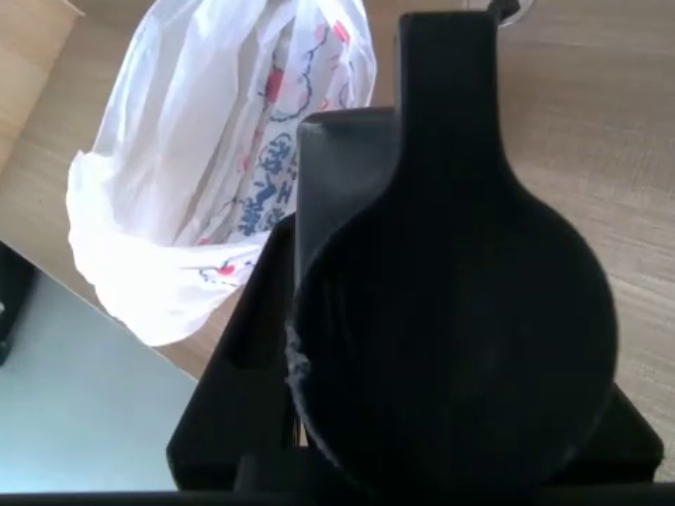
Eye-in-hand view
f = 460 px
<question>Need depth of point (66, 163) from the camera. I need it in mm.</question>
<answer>Estimated at 583 mm.</answer>
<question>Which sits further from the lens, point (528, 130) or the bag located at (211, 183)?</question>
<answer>It's the bag located at (211, 183).</answer>
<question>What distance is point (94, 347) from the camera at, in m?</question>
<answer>1.538 m from the camera.</answer>
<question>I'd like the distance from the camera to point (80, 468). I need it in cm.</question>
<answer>It's about 142.9 cm away.</answer>
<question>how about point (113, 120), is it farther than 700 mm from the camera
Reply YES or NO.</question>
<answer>NO.</answer>
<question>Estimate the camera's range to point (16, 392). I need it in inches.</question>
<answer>It's 64.6 in away.</answer>
